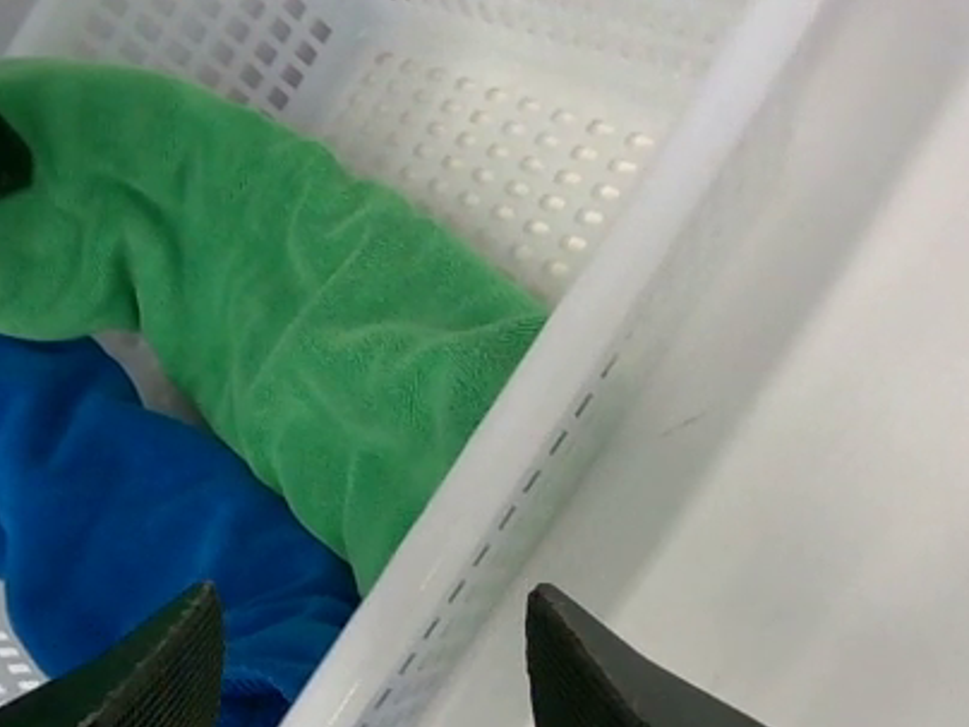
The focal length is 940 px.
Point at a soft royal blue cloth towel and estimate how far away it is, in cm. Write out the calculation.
Pixel: (89, 509)
Opposite edges: (22, 644), (219, 447)
Apparent size = √((219 − 22)² + (644 − 447)²) = 279 px
True size ≈ 9.5 cm
Distance = focal length × true size ÷ apparent size = 940 × 9.5 ÷ 279 = 32.0 cm
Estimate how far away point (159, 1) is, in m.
0.345
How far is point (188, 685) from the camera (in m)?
0.123
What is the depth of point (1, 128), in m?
0.263
